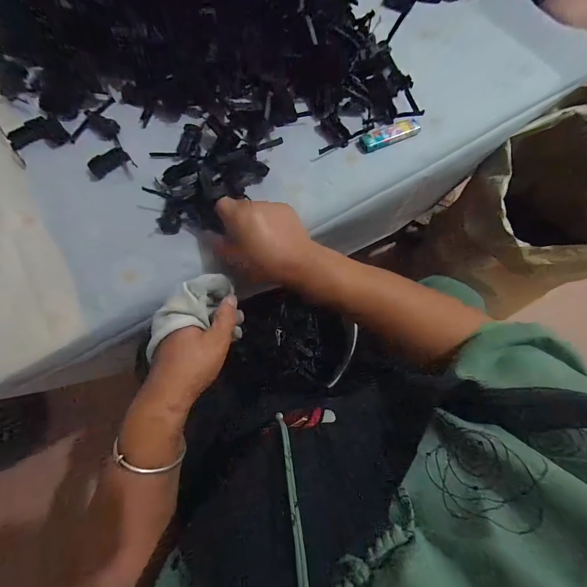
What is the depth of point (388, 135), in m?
0.391
